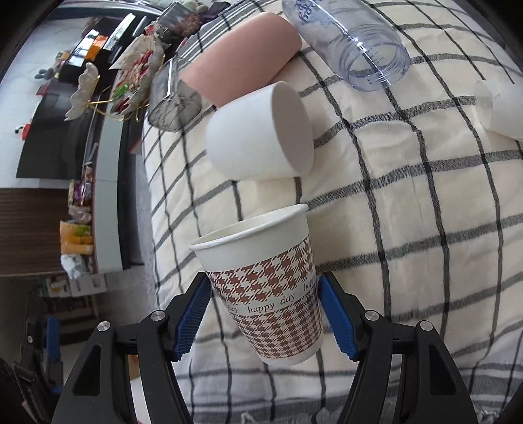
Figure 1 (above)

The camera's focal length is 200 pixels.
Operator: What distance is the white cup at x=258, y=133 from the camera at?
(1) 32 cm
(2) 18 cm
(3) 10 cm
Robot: (3) 10 cm
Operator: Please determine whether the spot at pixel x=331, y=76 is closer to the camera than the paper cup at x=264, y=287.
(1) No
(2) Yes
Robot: (1) No
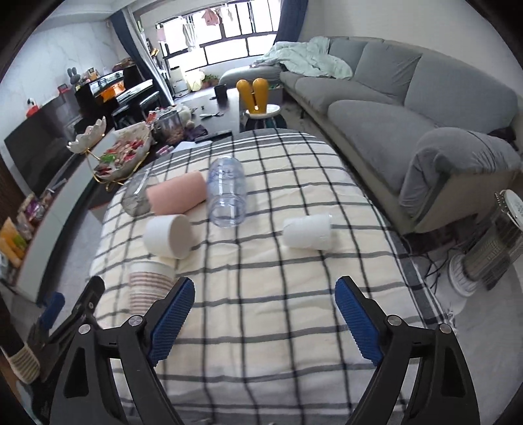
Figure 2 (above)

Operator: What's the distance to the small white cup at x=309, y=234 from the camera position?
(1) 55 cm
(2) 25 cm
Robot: (2) 25 cm
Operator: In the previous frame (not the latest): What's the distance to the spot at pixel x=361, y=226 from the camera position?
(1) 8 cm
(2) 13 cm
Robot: (2) 13 cm
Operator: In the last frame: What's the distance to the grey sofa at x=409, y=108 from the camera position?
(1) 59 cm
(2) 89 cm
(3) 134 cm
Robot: (2) 89 cm
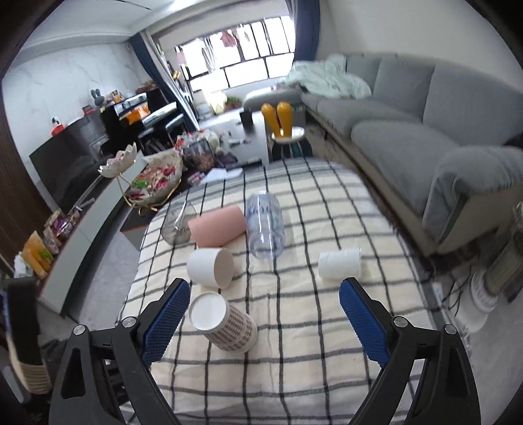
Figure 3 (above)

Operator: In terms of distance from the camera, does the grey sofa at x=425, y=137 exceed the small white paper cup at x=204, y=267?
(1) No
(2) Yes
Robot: (2) Yes
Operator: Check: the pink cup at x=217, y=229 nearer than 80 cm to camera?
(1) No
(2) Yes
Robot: (2) Yes
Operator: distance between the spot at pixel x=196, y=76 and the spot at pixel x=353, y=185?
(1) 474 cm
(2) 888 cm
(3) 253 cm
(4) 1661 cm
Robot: (1) 474 cm
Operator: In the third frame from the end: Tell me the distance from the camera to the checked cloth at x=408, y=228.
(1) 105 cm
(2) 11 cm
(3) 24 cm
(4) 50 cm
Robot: (2) 11 cm
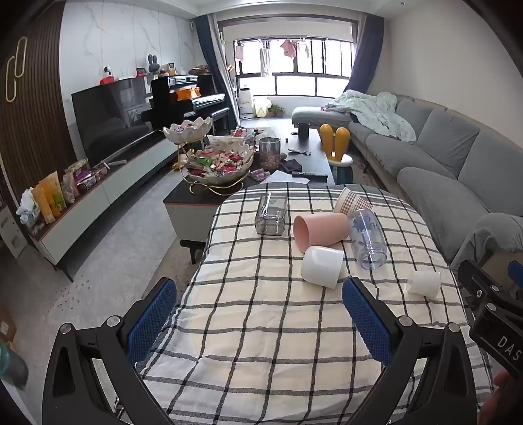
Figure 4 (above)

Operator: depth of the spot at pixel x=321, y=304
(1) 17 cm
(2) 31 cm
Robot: (2) 31 cm
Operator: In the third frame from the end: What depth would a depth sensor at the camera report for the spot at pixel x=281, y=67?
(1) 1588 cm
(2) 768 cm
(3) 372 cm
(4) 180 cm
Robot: (4) 180 cm
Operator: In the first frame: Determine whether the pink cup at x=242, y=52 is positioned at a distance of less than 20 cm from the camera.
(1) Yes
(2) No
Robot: (1) Yes
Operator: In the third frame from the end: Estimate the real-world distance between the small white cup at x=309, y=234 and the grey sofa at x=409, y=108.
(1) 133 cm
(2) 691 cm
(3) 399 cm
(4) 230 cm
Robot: (1) 133 cm
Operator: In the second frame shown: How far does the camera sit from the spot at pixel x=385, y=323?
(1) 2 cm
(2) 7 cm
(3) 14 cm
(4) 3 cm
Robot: (2) 7 cm
